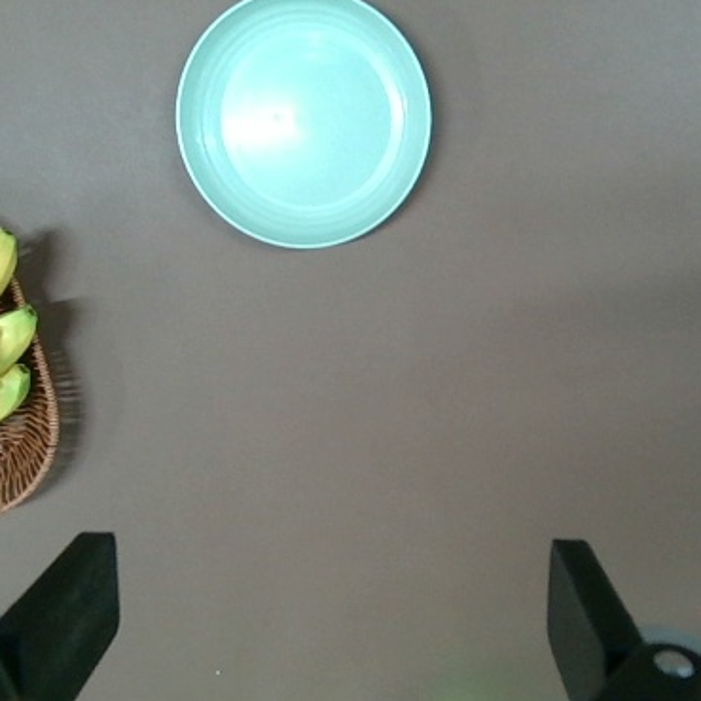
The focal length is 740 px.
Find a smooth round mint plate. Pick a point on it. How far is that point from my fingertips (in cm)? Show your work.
Where the fingertips would meet: pixel (335, 581), depth ≈ 16.4 cm
Smooth round mint plate: pixel (302, 91), depth ≈ 58.2 cm
Forward = object depth - fingertip depth = 58.2 - 16.4 = 41.8 cm
Right of the fingertips ≈ -5.2 cm
Down from the fingertips ≈ -23.0 cm
Straight-line distance = sqrt(forward^2 + right^2 + down^2) = sqrt(41.8^2 + (-5.2)^2 + (-23.0)^2) = 48.0 cm
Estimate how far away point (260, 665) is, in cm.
69.4
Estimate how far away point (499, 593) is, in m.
0.67
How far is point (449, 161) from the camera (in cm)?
59.6
